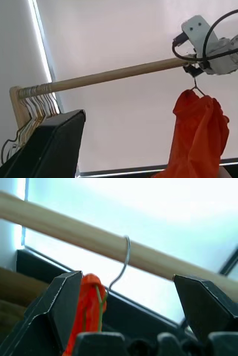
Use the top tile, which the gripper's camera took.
How much depth separates point (x=203, y=51) from the wooden rail near (x=112, y=73) (mm)? Answer: Approximately 250 mm
Along the viewing direction, how far away is point (x=33, y=177) (mm)? Answer: Approximately 64 mm
Is the shorts near (x=189, y=170) set back farther from the camera than point (x=159, y=4)? Answer: No
Estimate the distance between the camera and point (x=75, y=14). In mm, please. Answer: Approximately 1358 mm
What's the distance to point (x=143, y=68) from the camera position (mm)? Answer: Approximately 713 mm
Give me the range from the camera to point (x=75, y=133). In mm, please. Answer: Approximately 93 mm
If you stretched a string from the wooden rail near (x=112, y=73) straight to point (x=143, y=68), how long would it be (mm)? Answer: Approximately 84 mm
